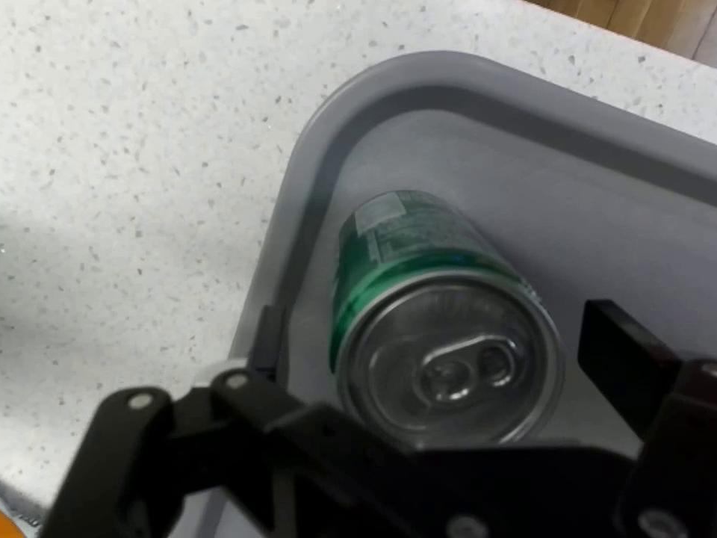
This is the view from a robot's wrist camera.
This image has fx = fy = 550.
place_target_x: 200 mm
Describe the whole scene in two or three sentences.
A camera looks down on a grey tray with rounded corners, resting on a pale, speckled surface. Inside the tray is a green can with a silver top, and the black jaws of a gripper are on either side of it. A bit of wood-look flooring shows in the top right corner.
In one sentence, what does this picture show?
A green drink can sits in a grey tray on a speckled white surface, with a black gripper reaching around it.
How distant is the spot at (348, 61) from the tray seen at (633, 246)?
13.9 cm
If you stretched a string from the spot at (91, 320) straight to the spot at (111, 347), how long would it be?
1.5 cm
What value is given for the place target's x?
The place target's x is given as 200 mm.
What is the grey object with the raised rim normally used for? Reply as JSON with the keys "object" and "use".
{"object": "tray", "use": "holding or carrying items"}
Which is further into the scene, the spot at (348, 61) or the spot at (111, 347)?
the spot at (111, 347)
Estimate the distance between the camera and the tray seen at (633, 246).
23.2 cm
